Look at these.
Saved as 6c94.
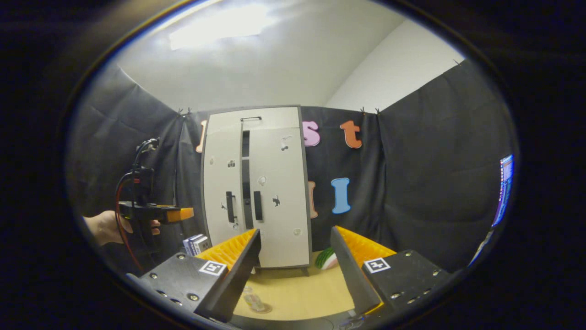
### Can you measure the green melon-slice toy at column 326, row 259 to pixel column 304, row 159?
Best guess: 702 mm.

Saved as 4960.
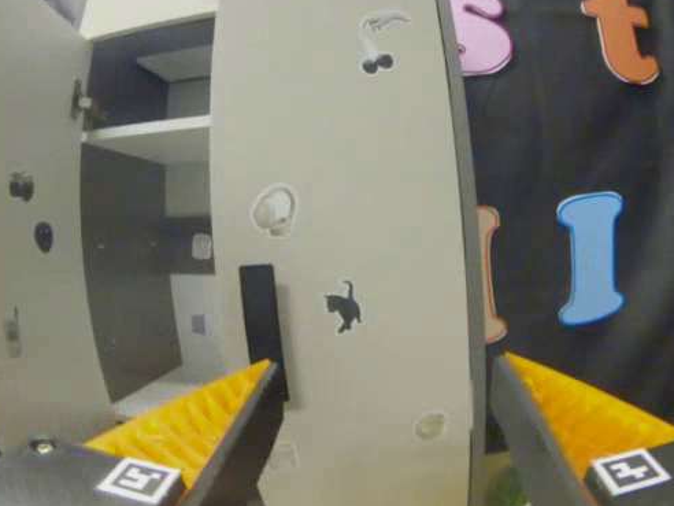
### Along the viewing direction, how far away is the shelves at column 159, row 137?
Somewhere near 560 mm.

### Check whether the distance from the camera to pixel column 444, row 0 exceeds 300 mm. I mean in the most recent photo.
yes

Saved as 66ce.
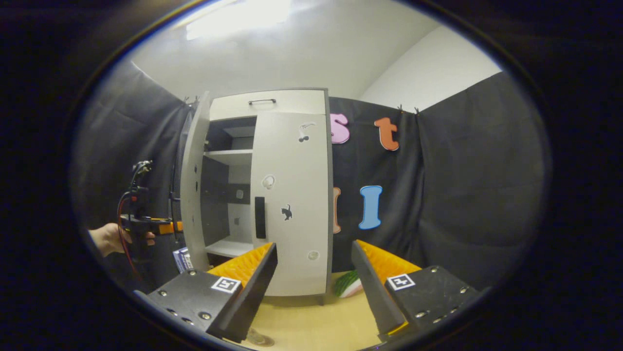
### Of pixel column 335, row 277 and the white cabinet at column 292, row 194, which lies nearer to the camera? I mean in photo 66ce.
The white cabinet at column 292, row 194 is the nearer one.

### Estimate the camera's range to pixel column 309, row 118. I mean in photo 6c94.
Depth: 1188 mm.

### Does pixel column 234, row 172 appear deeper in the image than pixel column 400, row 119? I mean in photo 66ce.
no

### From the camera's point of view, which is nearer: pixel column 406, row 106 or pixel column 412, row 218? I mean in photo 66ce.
Pixel column 412, row 218, by the look of it.

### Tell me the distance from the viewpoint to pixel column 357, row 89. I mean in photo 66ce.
Maybe 2281 mm.

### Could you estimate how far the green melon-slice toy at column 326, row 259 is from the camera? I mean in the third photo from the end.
About 736 mm from the camera.

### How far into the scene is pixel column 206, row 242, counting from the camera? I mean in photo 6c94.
Close to 693 mm.

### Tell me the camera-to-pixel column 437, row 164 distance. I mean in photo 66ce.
Somewhere near 846 mm.

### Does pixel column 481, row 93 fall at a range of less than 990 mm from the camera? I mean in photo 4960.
yes

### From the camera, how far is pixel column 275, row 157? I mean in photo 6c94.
Looks like 702 mm.

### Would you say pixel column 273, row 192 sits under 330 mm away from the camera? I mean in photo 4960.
no

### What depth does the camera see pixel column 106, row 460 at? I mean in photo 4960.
That's 82 mm.

